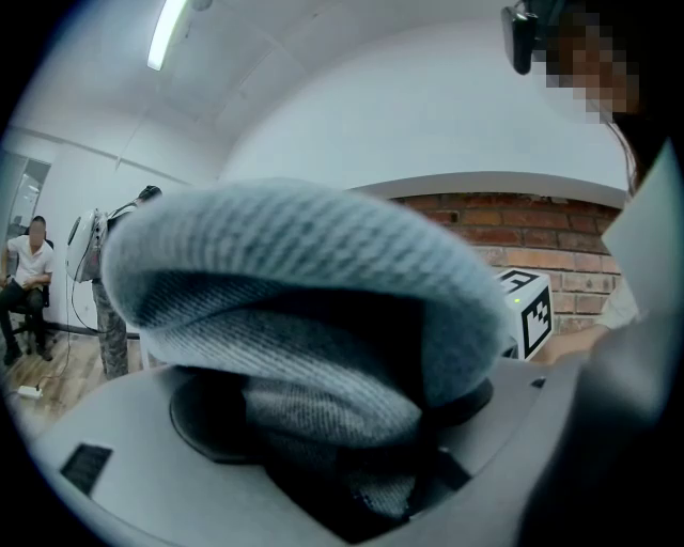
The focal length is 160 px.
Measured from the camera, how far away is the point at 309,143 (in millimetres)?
649

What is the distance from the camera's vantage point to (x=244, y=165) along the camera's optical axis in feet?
3.975

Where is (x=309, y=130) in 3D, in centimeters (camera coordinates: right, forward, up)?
(-16.2, 67.9, 72.9)

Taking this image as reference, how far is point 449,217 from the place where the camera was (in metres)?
0.425

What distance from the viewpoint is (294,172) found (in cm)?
66.6

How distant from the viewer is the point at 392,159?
399 millimetres

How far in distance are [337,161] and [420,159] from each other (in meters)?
0.298

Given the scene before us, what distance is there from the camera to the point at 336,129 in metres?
0.561

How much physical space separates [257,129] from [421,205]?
79.00 inches

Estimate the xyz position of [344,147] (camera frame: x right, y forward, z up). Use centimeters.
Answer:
(1.6, 51.2, 45.2)

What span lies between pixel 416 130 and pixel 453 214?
10.97 inches

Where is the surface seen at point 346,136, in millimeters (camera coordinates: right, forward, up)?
(25, 518, 519)

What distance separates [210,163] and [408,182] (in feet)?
9.230

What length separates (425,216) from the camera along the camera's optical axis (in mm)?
467

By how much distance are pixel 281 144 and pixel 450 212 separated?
1.018 meters

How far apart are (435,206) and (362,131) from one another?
1.228ft

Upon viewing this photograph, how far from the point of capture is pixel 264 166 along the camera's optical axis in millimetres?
897

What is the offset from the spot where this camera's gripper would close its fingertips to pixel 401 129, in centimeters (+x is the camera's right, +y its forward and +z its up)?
(18.3, 28.3, 49.5)

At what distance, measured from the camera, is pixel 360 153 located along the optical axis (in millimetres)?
466
